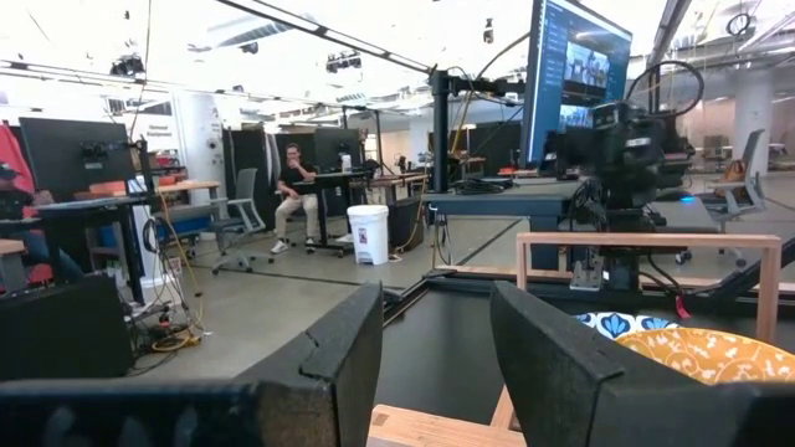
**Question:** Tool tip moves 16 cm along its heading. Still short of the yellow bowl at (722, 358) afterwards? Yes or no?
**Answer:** no

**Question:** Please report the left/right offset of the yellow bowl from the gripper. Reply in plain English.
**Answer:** Compared with the fingertips, the yellow bowl sits off to the side by 19.4 cm to the right.

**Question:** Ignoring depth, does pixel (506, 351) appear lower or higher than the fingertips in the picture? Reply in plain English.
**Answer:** In the picture, pixel (506, 351) appears lower than the fingertips.

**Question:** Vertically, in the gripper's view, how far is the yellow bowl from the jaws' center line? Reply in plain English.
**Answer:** The end-effector-frame vertical offset from the gripper line to the yellow bowl comes out to 10.9 cm down.

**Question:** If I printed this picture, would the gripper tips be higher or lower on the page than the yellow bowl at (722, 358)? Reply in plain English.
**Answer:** The gripper tips are higher in the picture.

